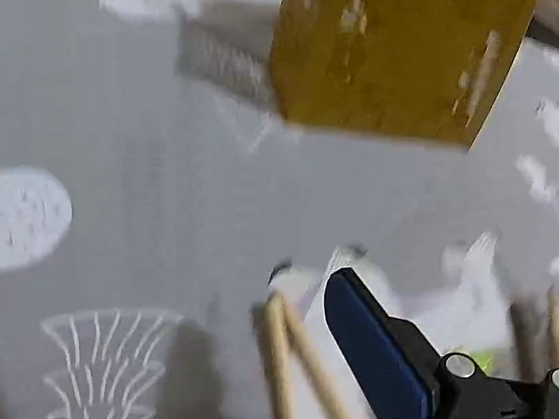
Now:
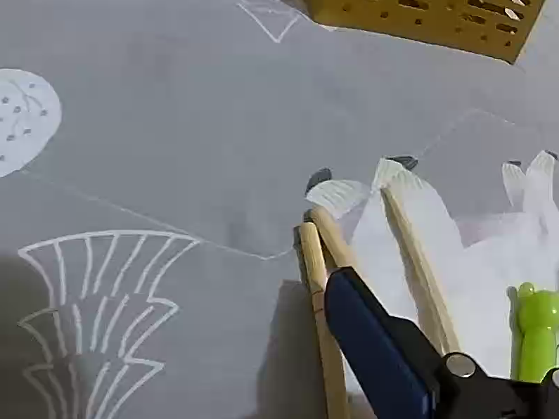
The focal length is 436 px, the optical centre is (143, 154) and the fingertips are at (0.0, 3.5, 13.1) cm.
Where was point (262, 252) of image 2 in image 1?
[233, 329]
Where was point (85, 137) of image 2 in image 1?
[92, 232]
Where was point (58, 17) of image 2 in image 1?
[66, 121]
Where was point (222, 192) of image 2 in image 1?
[201, 279]
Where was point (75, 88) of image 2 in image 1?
[81, 187]
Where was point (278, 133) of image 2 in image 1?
[249, 230]
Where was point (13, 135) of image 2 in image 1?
[32, 229]
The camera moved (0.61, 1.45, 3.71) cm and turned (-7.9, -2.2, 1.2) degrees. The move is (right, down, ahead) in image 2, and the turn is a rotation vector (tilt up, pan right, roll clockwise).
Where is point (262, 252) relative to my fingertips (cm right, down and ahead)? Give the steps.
Match in image 1: (233, 329)
Lens distortion: too large to triangulate
Estimated depth ≈ 12.7 cm
Right of the camera ≈ 3.6 cm
Down from the camera ≈ 3.0 cm
Offset = (right, down, depth) − fingertips = (3.6, 3.0, 12.7) − (0.0, 3.5, 13.1) = (3.6, -0.5, -0.4) cm
Between the fingers? maybe
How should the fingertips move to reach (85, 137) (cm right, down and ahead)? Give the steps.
Match in image 1: (92, 232)
Lens distortion: small
Corrected for the turn = (92, 232) rotated by (7.9, 2.2, -1.2) degrees = (111, 172)
Shift in y = 172 − 137 = 35 px
Pixels from centre = 172 − 154 = 18 px
Depth = (focal length × move down − pixels from centre × move ahead) ÷ shift = (436 × 1.45 − 18 × 3.71) ÷ 35 = (632.2 − 66.78) ÷ 35 = 565.42 ÷ 35 = 16.2 cm
Right of the camera = (x − centre x) × depth ÷ focal length = (85 − 143) × 16.2 ÷ 436 = -2.2 cm
Down from the camera = (y − centre y) × depth ÷ focal length = (137 − 154) × 16.2 ÷ 436 = -0.6 cm
Offset = (right, down, depth) − fingertips = (-2.2, -0.6, 16.2) − (0.0, 3.5, 13.1) = (-2.2, -4.1, 3.1) cm
Between the fingers? no
